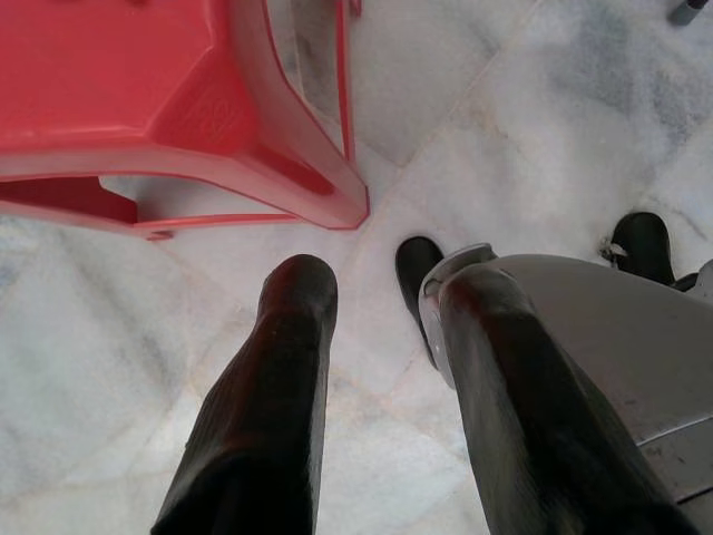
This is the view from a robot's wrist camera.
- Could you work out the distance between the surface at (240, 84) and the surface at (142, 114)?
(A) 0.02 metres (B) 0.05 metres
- (B)
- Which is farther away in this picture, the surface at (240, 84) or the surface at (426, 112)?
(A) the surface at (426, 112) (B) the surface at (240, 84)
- (A)
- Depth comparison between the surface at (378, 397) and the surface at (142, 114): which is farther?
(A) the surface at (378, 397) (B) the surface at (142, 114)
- (A)
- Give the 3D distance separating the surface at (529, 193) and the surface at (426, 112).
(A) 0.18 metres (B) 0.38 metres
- (A)
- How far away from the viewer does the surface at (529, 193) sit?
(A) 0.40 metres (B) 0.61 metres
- (B)
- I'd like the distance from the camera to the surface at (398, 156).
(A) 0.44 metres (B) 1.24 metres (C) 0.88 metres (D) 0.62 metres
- (D)
